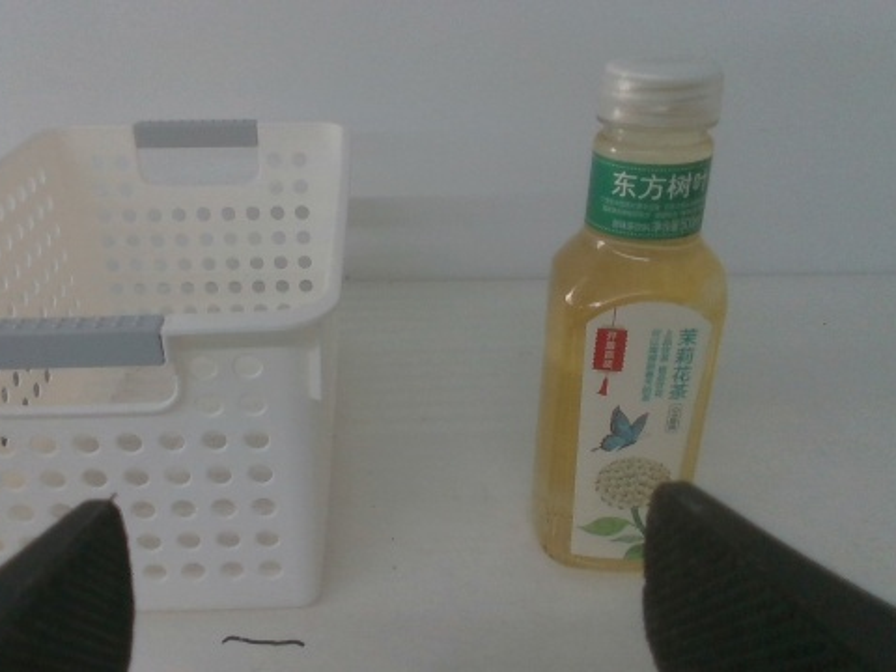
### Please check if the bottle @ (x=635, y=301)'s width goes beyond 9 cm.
no

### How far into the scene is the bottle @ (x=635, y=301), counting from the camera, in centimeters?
29.1

